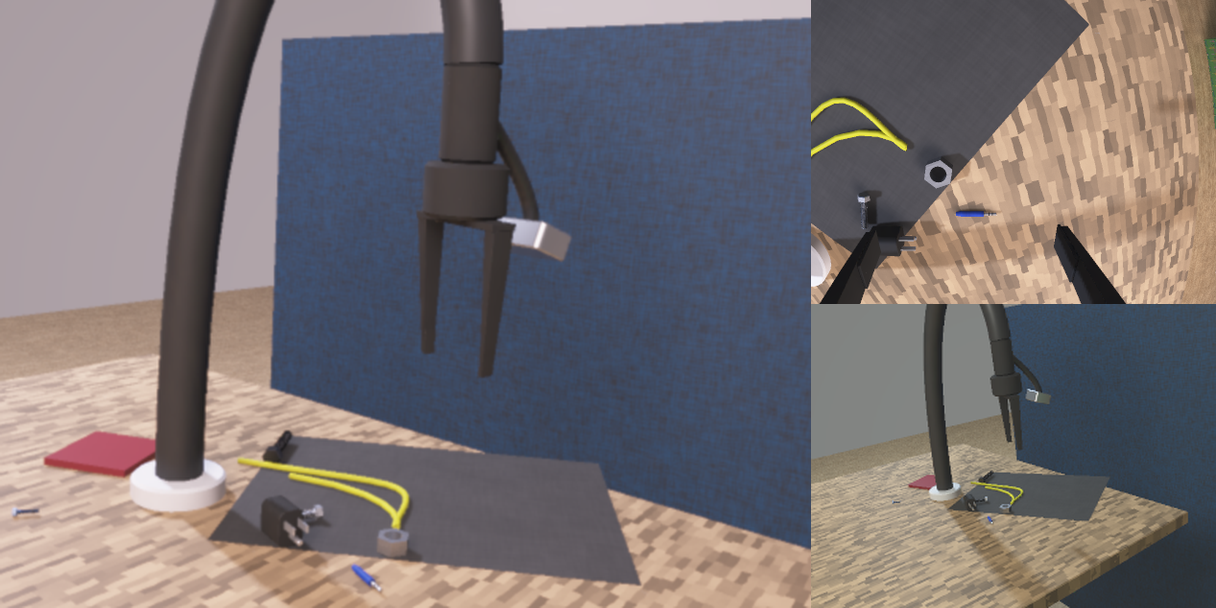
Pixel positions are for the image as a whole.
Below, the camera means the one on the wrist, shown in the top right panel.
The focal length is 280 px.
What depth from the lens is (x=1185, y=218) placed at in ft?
1.137

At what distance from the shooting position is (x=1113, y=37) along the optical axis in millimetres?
259

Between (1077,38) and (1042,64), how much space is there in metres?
0.046

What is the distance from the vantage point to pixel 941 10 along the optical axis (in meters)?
0.227

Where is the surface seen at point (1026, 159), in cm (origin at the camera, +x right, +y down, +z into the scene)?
(1.3, 0.8, 28.1)

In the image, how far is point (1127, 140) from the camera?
0.294 metres

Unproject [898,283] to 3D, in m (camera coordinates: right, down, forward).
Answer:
(-0.143, 0.169, 0.303)

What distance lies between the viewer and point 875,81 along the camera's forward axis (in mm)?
234

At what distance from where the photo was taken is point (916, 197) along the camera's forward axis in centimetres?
27.3

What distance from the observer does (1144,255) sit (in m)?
0.351

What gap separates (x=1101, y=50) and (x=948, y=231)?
25.3 centimetres

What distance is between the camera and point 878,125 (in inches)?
9.48
